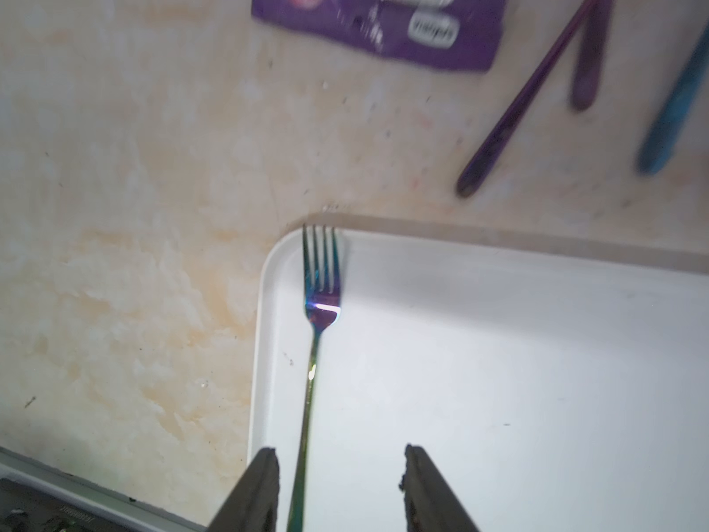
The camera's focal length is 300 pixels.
(1) If the robot kept only the right half of the image, would the part of the smooth white plastic tray seen at (524, 368) still be visible? Answer in JSON.
Solution: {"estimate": "yes"}
(2) Would rotating the camera to the left push the smooth white plastic tray seen at (524, 368) further from the centre of view? Answer in JSON.
Solution: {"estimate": "yes"}
